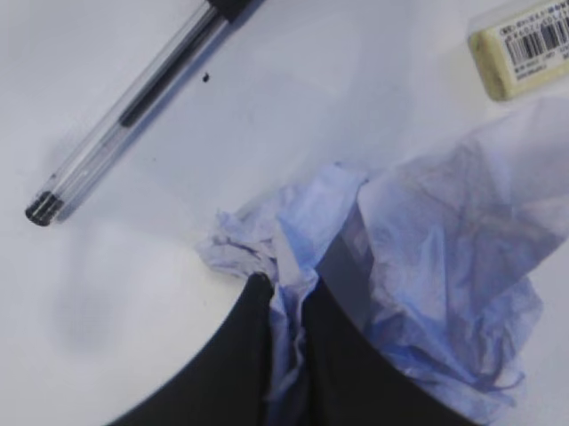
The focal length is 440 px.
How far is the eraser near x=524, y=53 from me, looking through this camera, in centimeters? 13 cm
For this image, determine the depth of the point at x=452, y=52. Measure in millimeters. 137 mm
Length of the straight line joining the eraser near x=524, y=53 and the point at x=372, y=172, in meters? 0.05 m
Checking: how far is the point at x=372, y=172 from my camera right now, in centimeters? 14 cm
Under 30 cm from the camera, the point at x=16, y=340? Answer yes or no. yes
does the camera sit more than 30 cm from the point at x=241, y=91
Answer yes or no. no
